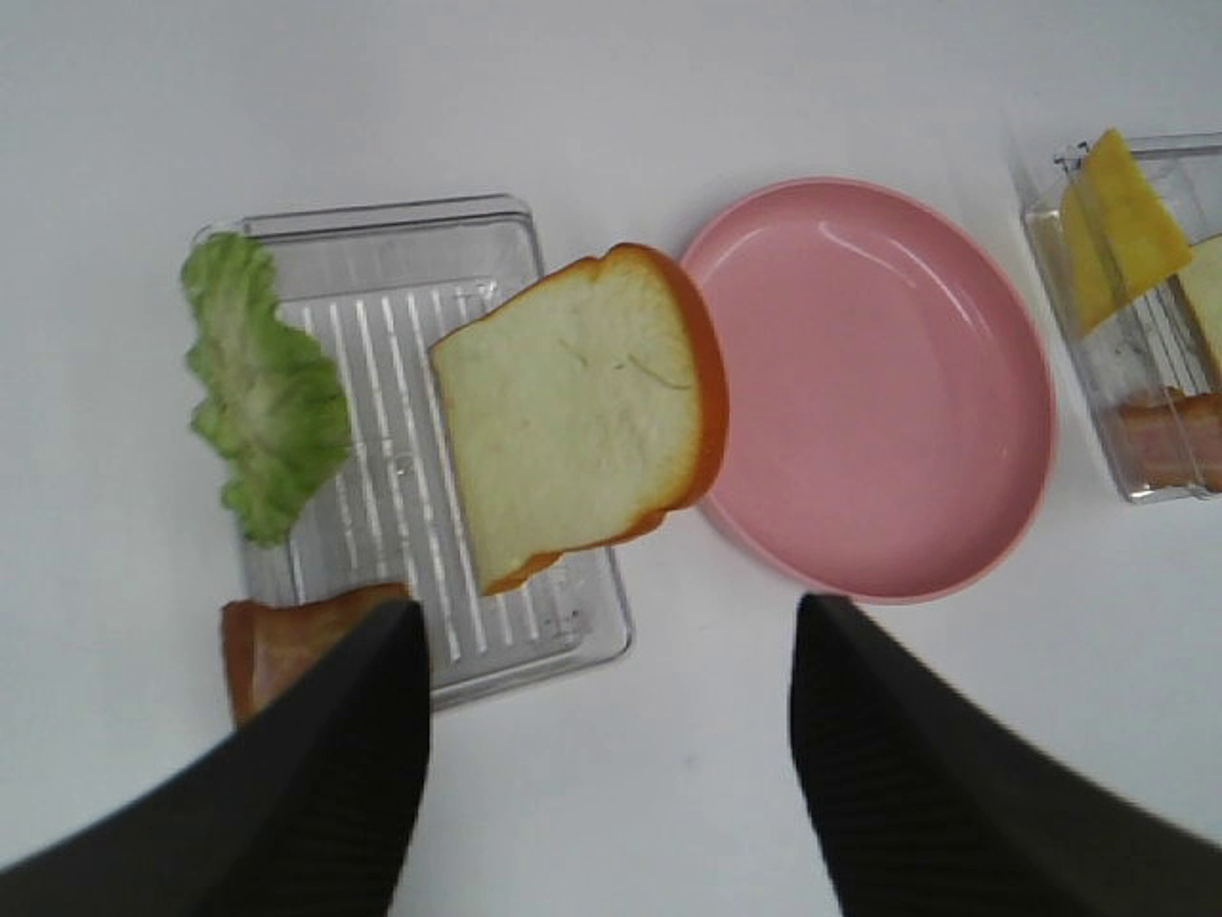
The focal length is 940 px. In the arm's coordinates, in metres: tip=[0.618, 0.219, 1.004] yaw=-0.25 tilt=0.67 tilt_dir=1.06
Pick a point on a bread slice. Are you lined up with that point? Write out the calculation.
Bread slice: pixel (583, 392)
Spot straight below the gripper: (461, 677)
Error right in the picture: about 0.036 m
Error up in the picture: about 0.099 m
Picture right, in the arm's axes = (cos(yaw), sin(yaw)) = (cos(-0.25), sin(-0.25)) = (0.969, -0.247)
Picture up, in the arm's axes = (-sin(yaw), cos(yaw)) = (0.247, 0.969)
Move = error right * picture right + error up * picture up = 0.036 * (0.969, -0.247) + 0.099 * (0.247, 0.969) = (0.059, 0.087) m
New position = tip + move = (0.618, 0.219) + (0.059, 0.087) = (0.677, 0.306) m
Distance to move = sqrt(0.059^2 + 0.087^2) = 0.105 m
Lined up (within 0.02 m)? 0.105 >= 0.02, so no
